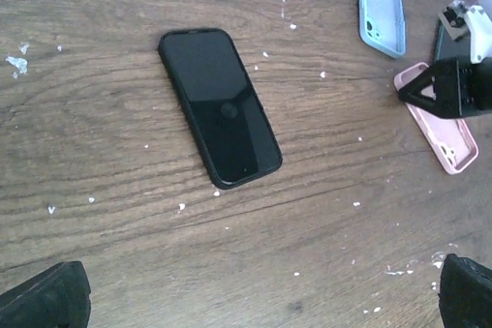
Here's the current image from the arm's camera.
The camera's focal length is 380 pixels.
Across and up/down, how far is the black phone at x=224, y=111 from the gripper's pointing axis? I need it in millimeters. 35 mm to the left and 47 mm down
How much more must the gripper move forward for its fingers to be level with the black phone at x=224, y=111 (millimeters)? 254 mm
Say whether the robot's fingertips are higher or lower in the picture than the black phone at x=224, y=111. lower
